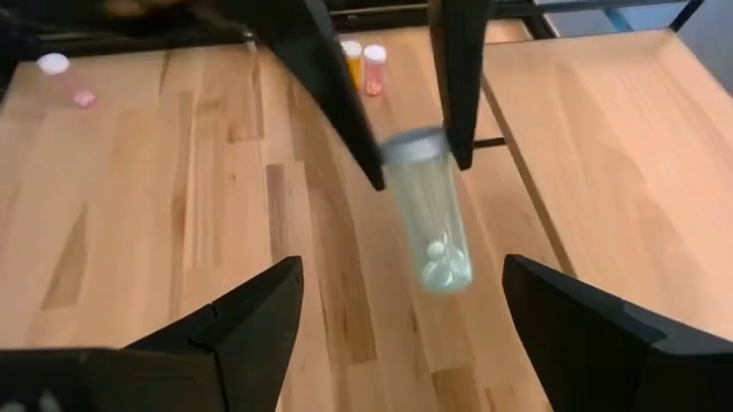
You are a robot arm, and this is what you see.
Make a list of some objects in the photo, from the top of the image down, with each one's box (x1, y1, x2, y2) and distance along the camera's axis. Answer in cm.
- yellow vial: [341, 40, 362, 90], 45.0 cm
- pink vial: [363, 45, 386, 96], 44.1 cm
- pink vial: [37, 54, 96, 109], 41.1 cm

